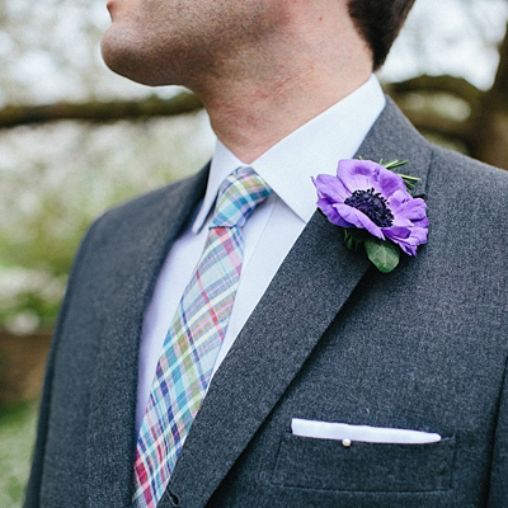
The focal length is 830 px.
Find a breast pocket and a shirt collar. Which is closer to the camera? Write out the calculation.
Breast pocket: pixel (363, 465), depth ≈ 47.3 cm
Shirt collar: pixel (304, 151), depth ≈ 57.4 cm
Comparison: 47.3 < 57.4
Closer to the camera: breast pocket
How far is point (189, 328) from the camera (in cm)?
54.0
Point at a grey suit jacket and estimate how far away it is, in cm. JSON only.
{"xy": [381, 357], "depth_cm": 49.1}
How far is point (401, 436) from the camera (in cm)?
47.3
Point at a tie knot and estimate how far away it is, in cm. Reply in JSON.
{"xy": [239, 197], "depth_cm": 57.2}
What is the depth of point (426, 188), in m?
0.552
